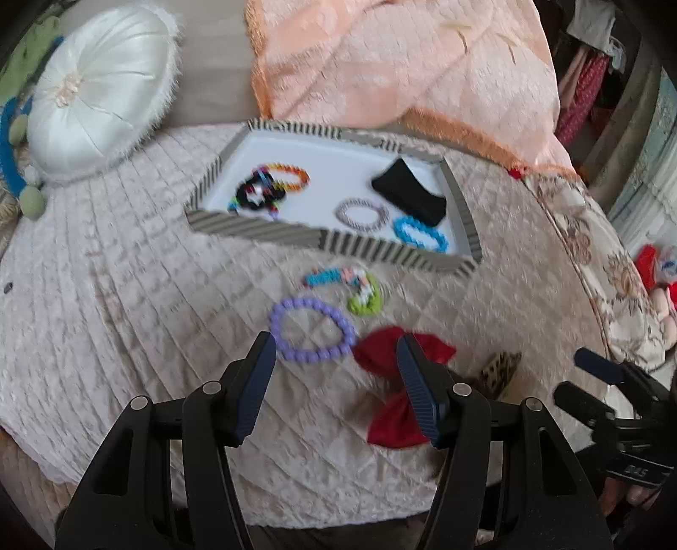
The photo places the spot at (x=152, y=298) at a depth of 0.208 meters.
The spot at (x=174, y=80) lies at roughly 0.290 meters from the camera.
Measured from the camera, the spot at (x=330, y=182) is 0.339 meters away.
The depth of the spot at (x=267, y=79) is 0.360 meters.
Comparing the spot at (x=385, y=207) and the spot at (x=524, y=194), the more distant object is the spot at (x=524, y=194).
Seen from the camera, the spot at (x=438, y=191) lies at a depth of 0.380 meters.
